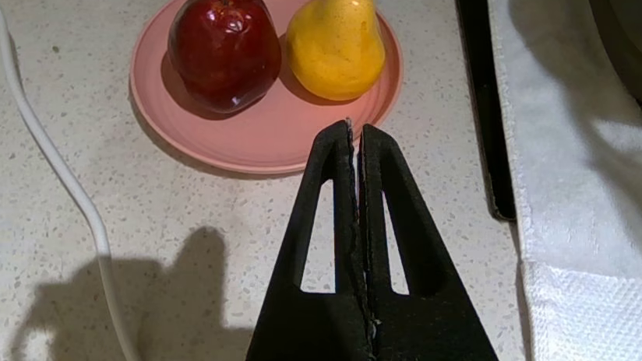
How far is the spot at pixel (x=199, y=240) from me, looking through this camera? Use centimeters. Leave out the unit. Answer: 29.7
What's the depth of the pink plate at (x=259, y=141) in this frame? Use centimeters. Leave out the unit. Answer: 33.2
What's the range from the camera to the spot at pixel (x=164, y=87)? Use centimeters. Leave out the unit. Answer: 34.2
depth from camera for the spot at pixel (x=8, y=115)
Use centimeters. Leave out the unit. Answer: 33.3
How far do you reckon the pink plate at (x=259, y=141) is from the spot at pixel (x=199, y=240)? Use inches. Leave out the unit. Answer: 3.0
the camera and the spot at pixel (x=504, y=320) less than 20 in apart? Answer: Yes
